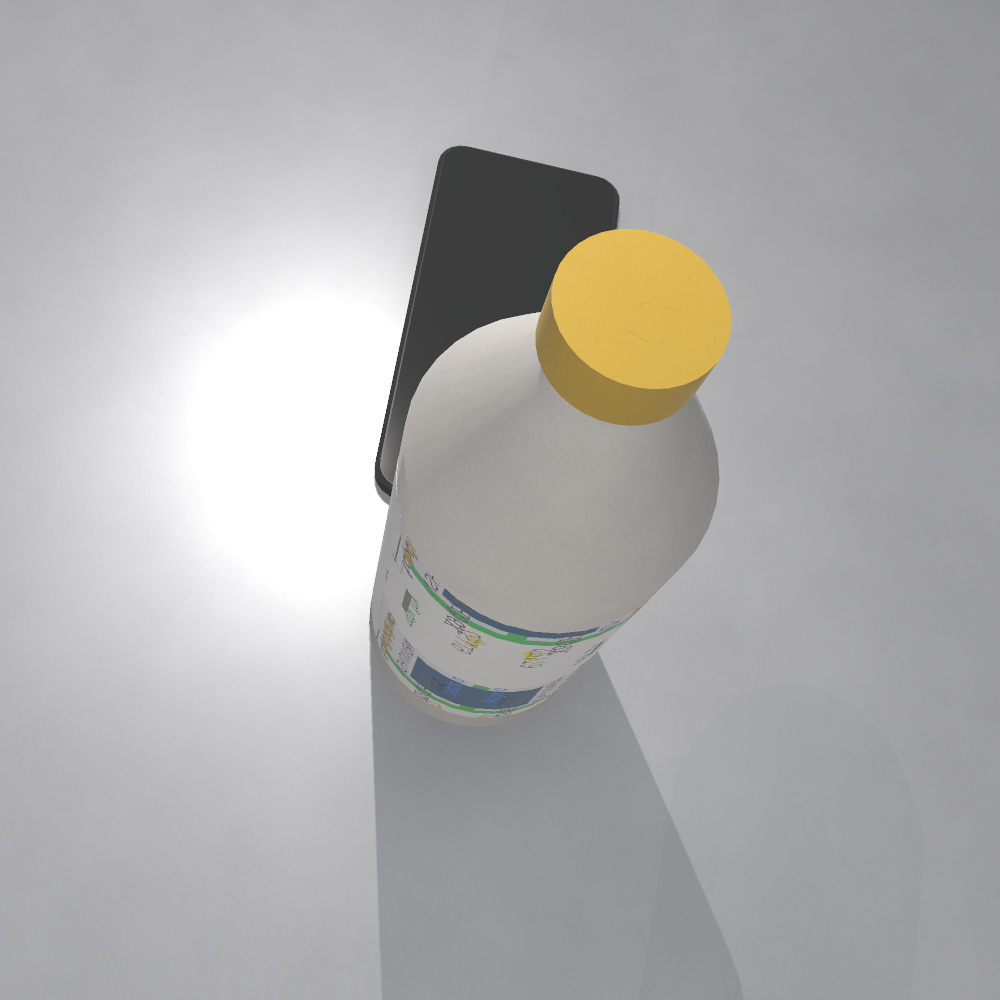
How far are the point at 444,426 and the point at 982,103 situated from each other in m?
0.38

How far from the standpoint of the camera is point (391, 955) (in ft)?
0.98

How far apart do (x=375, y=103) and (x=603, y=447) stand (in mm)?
277

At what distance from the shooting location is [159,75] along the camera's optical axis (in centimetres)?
40.1

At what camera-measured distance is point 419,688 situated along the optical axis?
0.30 metres

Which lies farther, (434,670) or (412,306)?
(412,306)

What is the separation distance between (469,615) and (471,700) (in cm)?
7.1

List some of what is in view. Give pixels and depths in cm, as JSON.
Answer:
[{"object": "bottle", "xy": [550, 481], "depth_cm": 19.2}]

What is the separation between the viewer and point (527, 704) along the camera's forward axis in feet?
1.01

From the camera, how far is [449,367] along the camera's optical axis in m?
0.21

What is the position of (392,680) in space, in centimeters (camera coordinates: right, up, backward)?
(-3.3, -5.5, -32.4)

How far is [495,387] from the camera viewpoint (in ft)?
0.64

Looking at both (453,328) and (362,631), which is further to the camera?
(453,328)

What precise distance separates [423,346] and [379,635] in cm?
10.8

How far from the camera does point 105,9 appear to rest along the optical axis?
40.8cm

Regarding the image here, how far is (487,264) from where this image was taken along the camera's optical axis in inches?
15.10

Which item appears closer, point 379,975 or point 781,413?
point 379,975

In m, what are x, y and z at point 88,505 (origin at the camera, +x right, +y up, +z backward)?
(-0.129, -0.002, -0.334)
